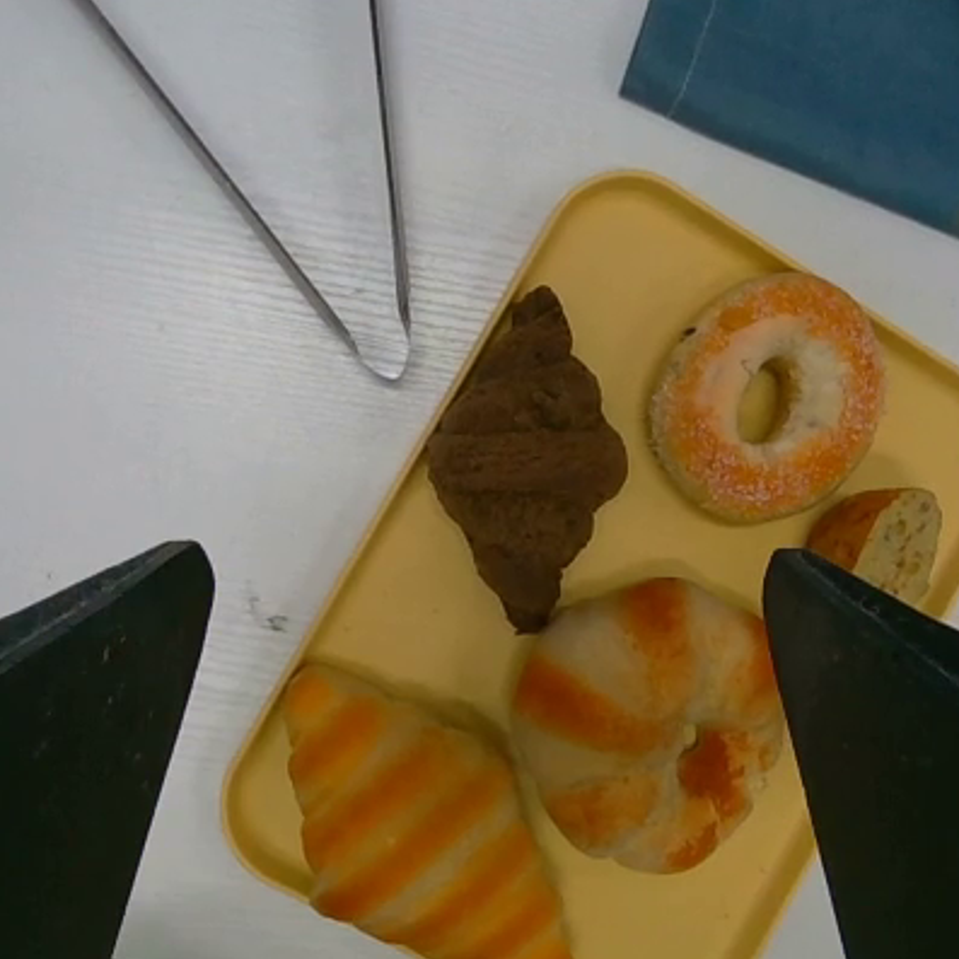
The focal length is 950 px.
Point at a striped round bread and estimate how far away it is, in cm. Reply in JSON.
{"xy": [653, 721], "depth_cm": 32.9}
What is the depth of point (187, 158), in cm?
35.0
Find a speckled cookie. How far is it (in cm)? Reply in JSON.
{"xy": [882, 539], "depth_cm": 34.3}
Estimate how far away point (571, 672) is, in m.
0.332
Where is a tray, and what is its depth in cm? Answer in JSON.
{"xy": [387, 612], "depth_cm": 36.1}
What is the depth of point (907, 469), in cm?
38.7
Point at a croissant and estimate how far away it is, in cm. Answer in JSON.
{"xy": [423, 829], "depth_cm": 32.1}
